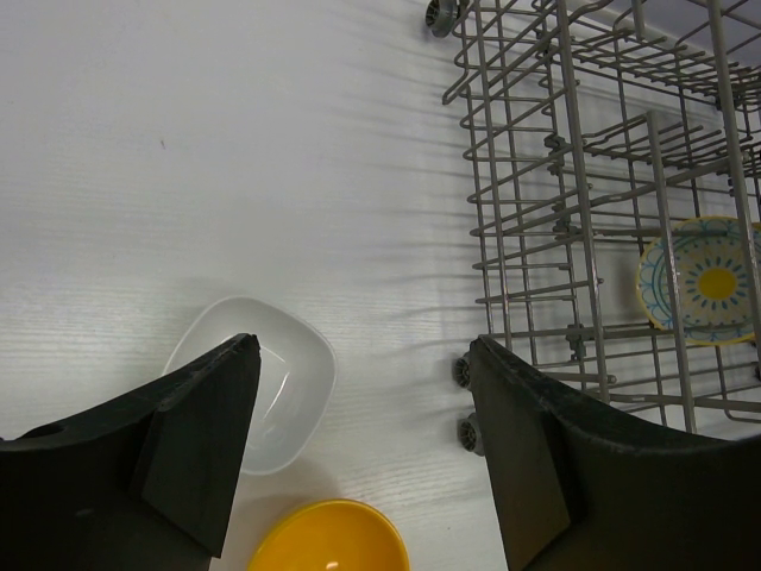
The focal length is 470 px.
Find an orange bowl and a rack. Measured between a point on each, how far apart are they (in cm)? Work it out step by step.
Orange bowl: pixel (327, 546), depth ≈ 31.9 cm
Rack: pixel (559, 179), depth ≈ 45.8 cm
Offset in the image plane ≈ 35.8 cm
Depth offset = 45.8 - 31.9 = 13.9 cm
Distance = √(offset in the image plane² + depth offset²) = √(35.8² + 13.9²) = 38.4 cm
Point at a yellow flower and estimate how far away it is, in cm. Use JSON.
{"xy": [702, 287], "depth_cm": 47.1}
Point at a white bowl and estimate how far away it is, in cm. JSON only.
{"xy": [291, 381], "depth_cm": 34.0}
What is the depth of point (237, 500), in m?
0.321
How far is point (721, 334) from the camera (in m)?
0.456
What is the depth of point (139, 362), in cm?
30.8
